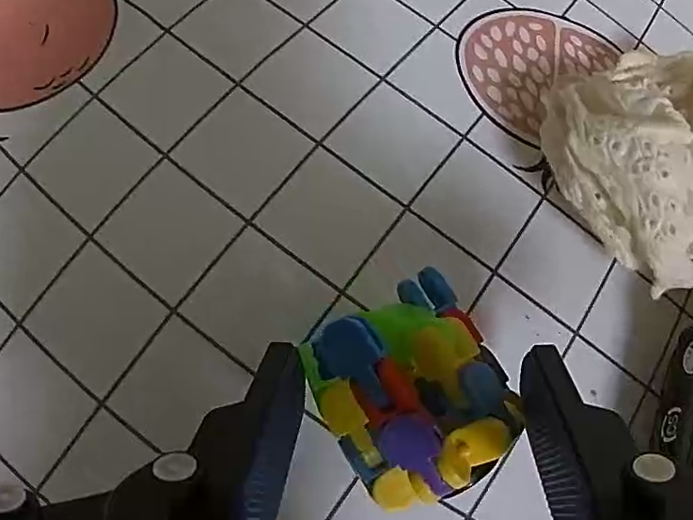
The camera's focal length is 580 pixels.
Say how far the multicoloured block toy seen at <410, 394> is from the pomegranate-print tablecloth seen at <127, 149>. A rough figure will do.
about 4 in

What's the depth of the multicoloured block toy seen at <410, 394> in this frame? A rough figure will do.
about 4 in

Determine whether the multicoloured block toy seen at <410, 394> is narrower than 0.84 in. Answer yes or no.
no

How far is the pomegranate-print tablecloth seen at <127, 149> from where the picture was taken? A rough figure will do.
about 5 in

